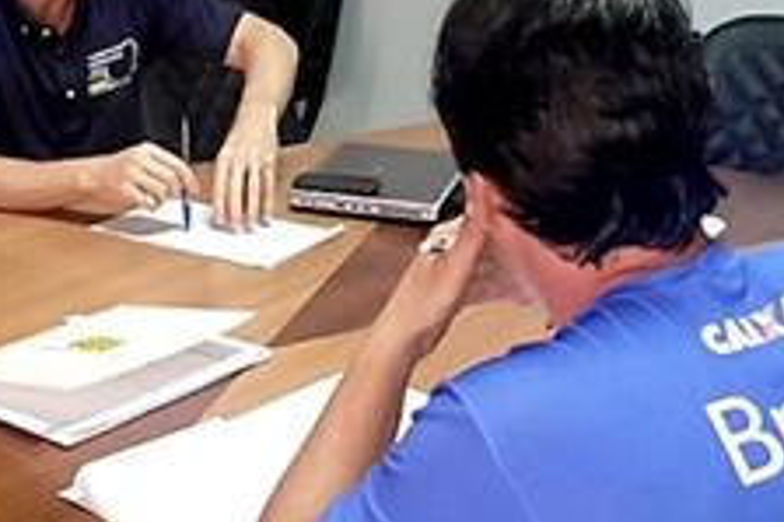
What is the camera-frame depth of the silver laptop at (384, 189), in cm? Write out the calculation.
Opposite edges: (290, 181), (456, 199)
Physical span across the view ≈ 25.7 cm
Apparent span = √((456 - 290)² + (199 - 181)²) = 167 px
Focal length ≈ 1540 px
Depth = focal length × physical span / apparent span = 1540 × 25.7 / 167 = 237.0 cm
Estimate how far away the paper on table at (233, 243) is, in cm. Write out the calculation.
Opposite edges: (94, 226), (341, 231)
Physical span across the view ≈ 35.7 cm
Apparent span = √((341 - 94)² + (231 - 226)²) = 247 px
Depth = focal length × physical span / apparent span = 1540 × 35.7 / 247 = 222.6 cm
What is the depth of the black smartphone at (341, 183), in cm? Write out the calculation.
Opposite edges: (294, 179), (380, 188)
Physical span across the view ≈ 13.4 cm
Apparent span = √((380 - 294)² + (188 - 179)²) = 86 px
Depth = focal length × physical span / apparent span = 1540 × 13.4 / 86 = 240.0 cm
